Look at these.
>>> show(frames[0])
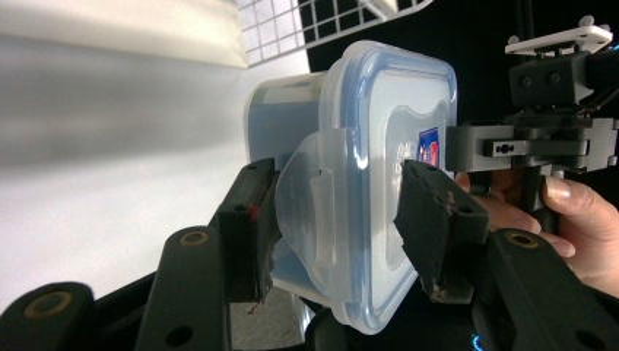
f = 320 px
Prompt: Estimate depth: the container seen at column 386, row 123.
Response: 109 mm

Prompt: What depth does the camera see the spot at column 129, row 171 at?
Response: 271 mm

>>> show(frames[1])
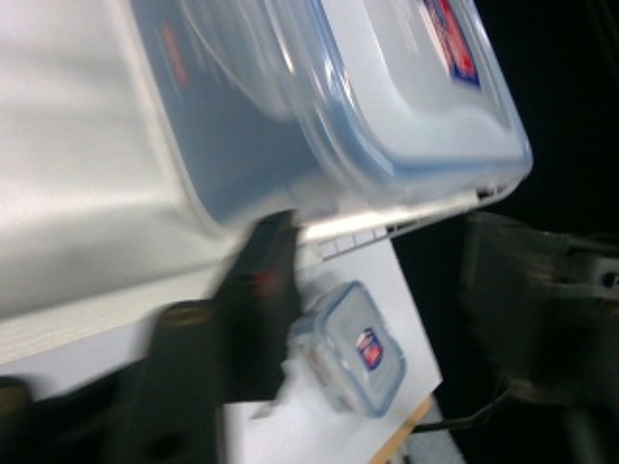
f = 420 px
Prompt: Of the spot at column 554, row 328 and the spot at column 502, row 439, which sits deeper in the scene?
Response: The spot at column 502, row 439

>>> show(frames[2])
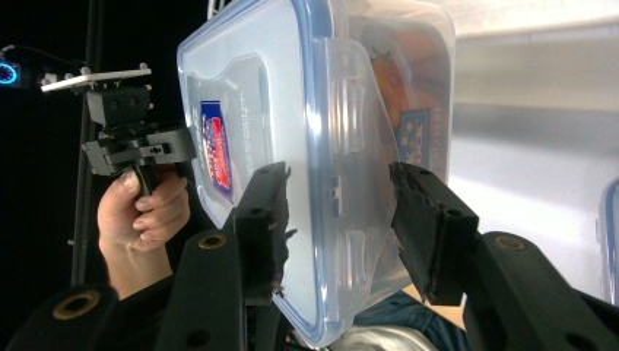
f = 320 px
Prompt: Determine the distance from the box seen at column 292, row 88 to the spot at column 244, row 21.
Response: 56 mm

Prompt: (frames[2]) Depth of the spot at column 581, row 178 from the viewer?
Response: 277 mm

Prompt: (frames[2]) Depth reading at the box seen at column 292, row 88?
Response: 95 mm

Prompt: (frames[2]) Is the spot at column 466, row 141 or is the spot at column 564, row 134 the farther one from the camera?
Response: The spot at column 466, row 141

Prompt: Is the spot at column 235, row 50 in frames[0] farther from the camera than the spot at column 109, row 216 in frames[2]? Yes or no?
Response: Yes

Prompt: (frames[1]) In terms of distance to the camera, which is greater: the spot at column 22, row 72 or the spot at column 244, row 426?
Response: The spot at column 244, row 426

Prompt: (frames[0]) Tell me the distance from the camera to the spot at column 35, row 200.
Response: 215 mm

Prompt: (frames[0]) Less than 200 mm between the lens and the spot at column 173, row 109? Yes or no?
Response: No

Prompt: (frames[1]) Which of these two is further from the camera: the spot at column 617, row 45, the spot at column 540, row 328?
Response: The spot at column 617, row 45

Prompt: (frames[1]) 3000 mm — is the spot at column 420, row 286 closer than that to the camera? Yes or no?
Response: Yes

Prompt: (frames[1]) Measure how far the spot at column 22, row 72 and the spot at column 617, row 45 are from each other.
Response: 1135 mm

